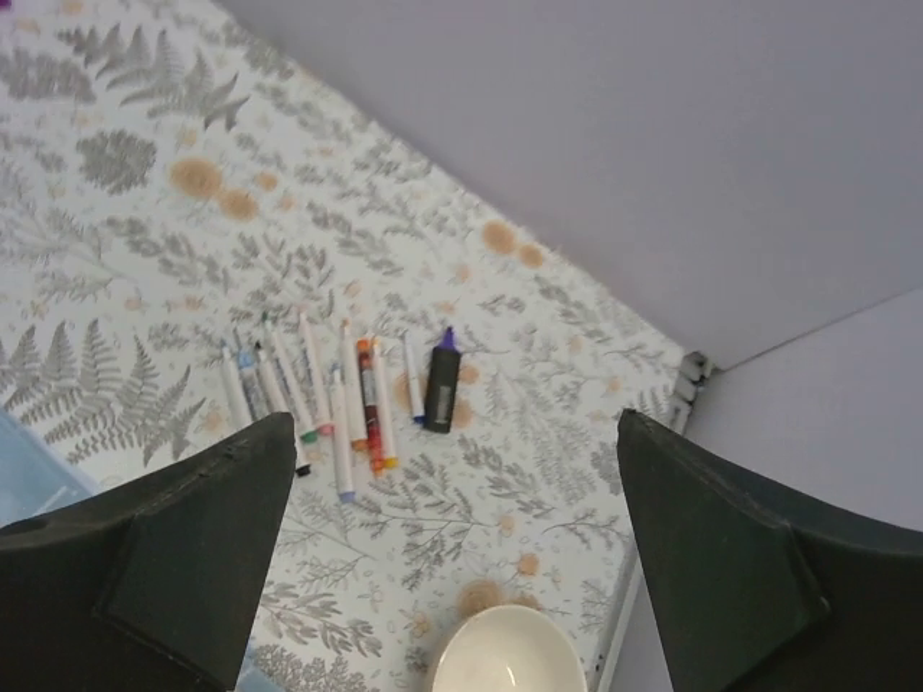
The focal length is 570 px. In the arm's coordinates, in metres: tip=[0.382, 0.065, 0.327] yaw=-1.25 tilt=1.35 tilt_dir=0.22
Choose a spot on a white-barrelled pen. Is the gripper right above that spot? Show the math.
White-barrelled pen: pixel (338, 395)
Spot straight below the gripper: (287, 551)
Gap right in the image ~ 0.022 m
Gap up in the image ~ 0.120 m
Image right, in the arm's axes = (cos(yaw), sin(yaw)) = (cos(-1.25), sin(-1.25)) = (0.315, -0.949)
Image up, in the arm's axes = (-sin(yaw), cos(yaw)) = (0.949, 0.315)
Move = gap right * image right + gap up * image up = 0.022 * (0.315, -0.949) + 0.120 * (0.949, 0.315) = (0.121, 0.017) m
Goal = tip + move = (0.382, 0.065) + (0.121, 0.017) = (0.503, 0.082) m
Length of the move = sqrt(0.121**2 + 0.017**2) = 0.122 m
Lined up (within 0.02 m)? 0.122 >= 0.02, so no
